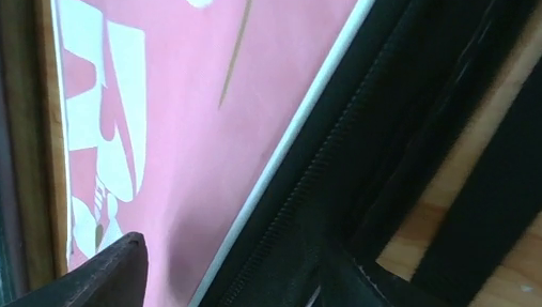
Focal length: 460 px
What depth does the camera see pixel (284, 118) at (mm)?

142 mm

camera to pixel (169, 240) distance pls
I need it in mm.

194 mm

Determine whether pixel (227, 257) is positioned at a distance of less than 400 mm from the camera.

Yes

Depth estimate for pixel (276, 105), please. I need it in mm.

143 mm

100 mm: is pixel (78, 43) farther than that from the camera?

Yes

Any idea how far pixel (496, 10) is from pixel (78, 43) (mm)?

176 mm

